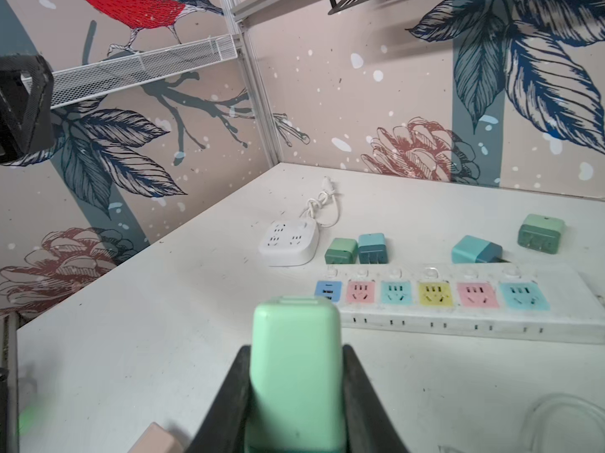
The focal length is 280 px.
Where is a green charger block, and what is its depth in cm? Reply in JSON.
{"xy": [295, 419], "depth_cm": 7.2}
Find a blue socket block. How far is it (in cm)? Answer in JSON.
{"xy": [524, 297], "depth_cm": 29.1}
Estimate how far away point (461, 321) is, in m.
0.293
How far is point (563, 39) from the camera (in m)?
0.409
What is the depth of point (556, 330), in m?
0.268
